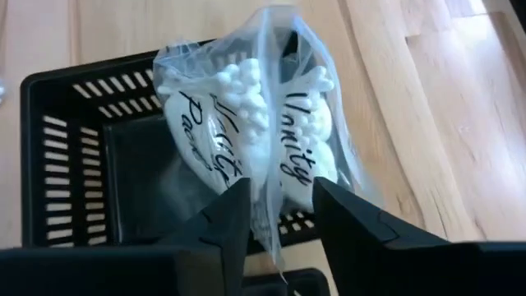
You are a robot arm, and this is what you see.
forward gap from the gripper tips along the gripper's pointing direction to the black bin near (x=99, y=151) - 6.9 centimeters
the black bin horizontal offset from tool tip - Left: 11.9 centimeters
